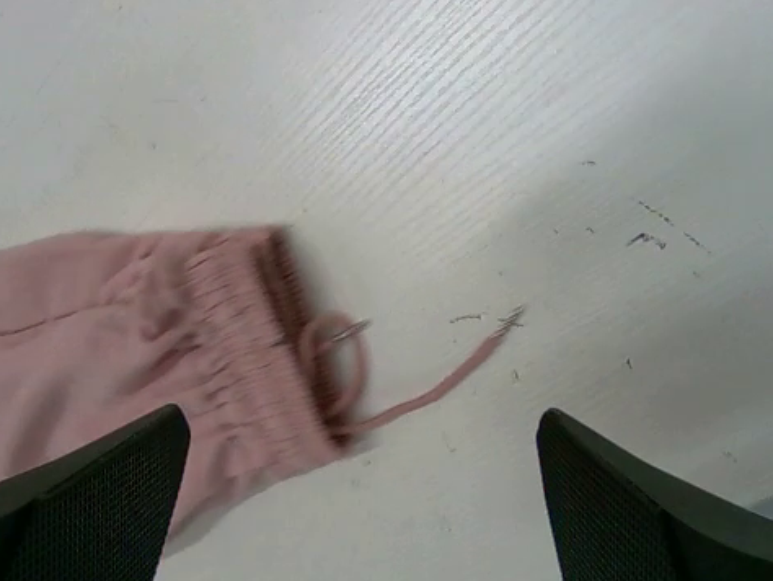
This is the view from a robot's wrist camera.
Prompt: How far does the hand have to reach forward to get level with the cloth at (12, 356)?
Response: Looks like 176 millimetres.

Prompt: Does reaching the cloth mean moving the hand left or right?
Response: Left, judging by the image.

